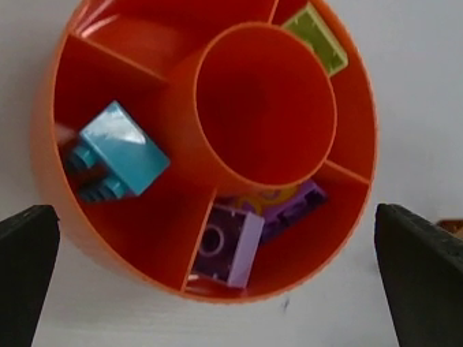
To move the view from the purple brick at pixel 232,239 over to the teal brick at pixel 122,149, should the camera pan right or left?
left

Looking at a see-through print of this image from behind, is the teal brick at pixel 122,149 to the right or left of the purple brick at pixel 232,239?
right

